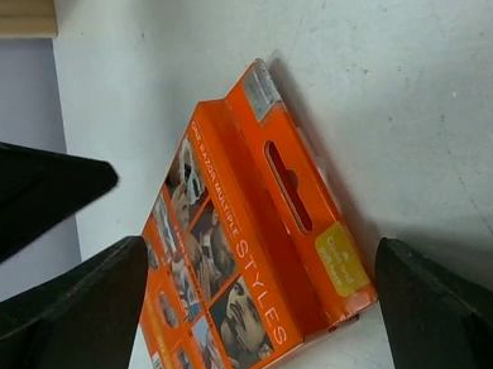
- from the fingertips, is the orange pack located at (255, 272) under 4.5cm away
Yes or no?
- Yes.
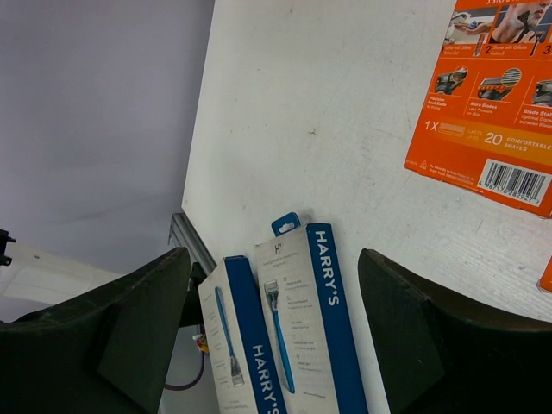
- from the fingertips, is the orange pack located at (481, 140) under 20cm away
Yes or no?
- Yes.
